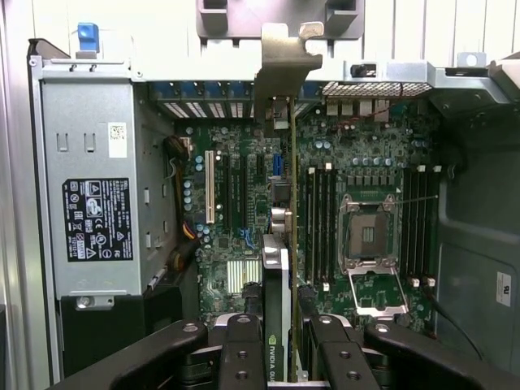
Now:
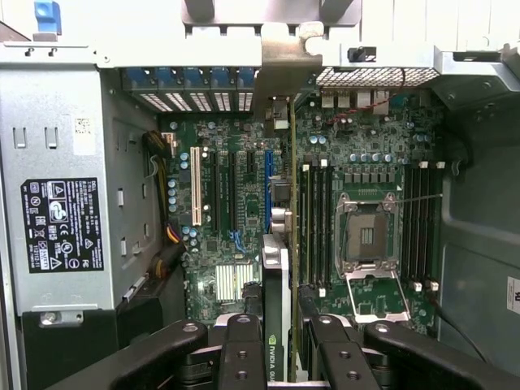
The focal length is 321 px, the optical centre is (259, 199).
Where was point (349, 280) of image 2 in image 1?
[351, 276]
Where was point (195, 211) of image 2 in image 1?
[209, 210]
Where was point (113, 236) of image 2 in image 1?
[141, 229]
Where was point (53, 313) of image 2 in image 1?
[87, 297]
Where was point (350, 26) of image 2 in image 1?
[353, 39]
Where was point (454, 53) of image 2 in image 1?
[446, 68]
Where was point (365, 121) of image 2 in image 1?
[367, 127]
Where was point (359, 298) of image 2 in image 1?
[360, 293]
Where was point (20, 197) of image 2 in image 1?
[61, 194]
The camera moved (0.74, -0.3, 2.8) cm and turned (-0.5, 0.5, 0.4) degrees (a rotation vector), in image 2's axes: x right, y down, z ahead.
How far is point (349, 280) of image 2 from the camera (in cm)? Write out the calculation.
Match in image 1: (351, 276)
Lens distortion: small
Corrected for the turn = (351, 276) rotated by (0.5, -0.5, -0.4) degrees = (348, 272)
Disparity in y = 272 - 280 = -8 px, too small to triangulate
Depth by eye ≈ 37.6 cm
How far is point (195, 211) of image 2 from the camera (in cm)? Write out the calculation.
Match in image 1: (209, 210)
Lens distortion: small
Corrected for the turn = (209, 210) rotated by (0.5, -0.5, -0.4) degrees = (206, 208)
Disparity in x = 206 - 195 = 11 px
Pixels from centre = 206 - 259 = -53 px
Depth = (focal length × move right - pixels from centre × move ahead) / disparity = (321 × 0.74 - (-53) × 2.8) / 11 = (237.54 - (-148.4)) / 11 = 385.94 / 11 = 35.1 cm
